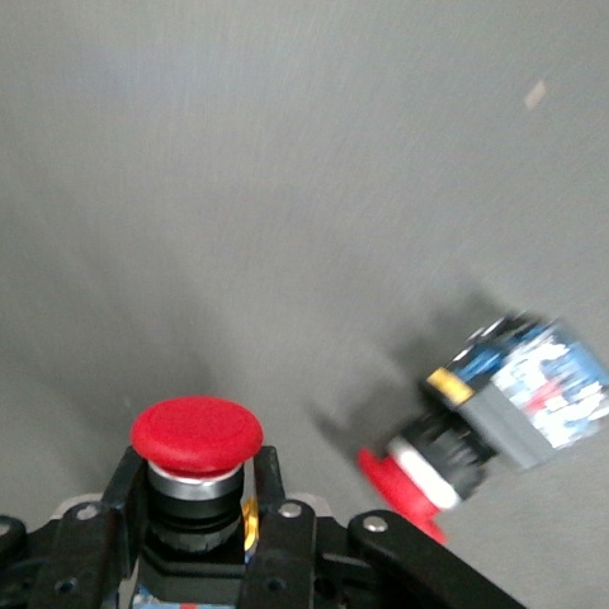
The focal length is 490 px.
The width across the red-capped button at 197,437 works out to 37 mm.
